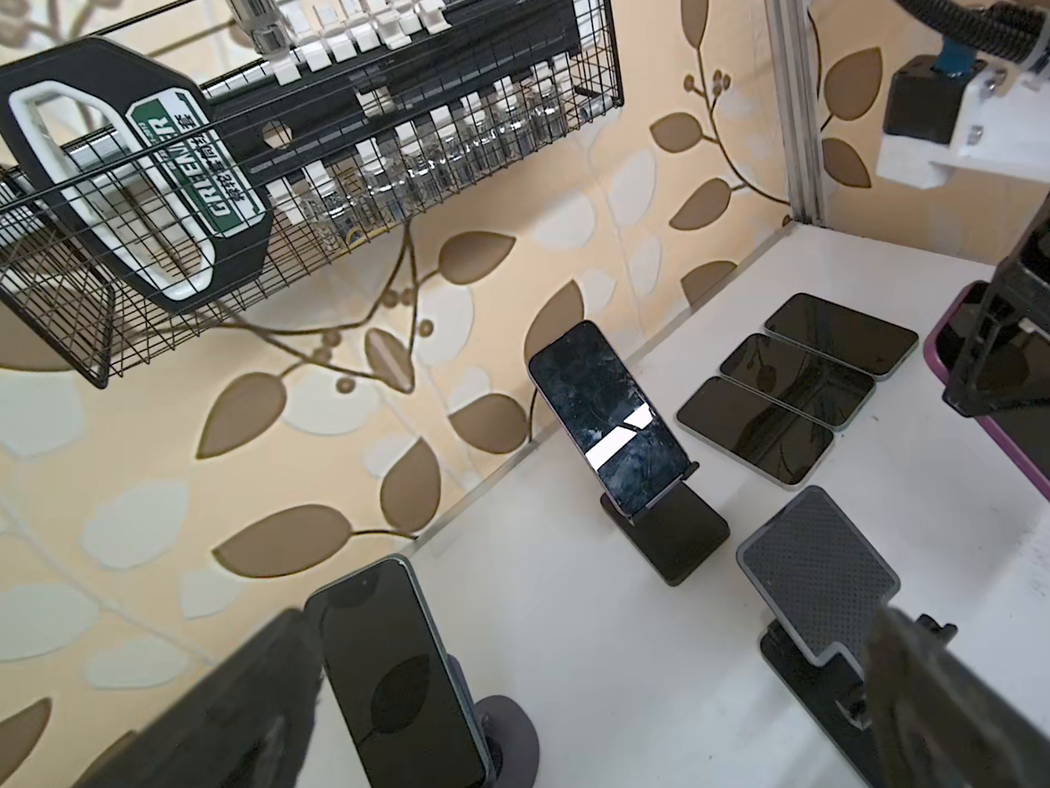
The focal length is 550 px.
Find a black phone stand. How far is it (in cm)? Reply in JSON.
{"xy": [679, 530], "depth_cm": 48.1}
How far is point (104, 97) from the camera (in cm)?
26.2
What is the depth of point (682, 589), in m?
0.448
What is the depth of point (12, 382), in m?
0.387
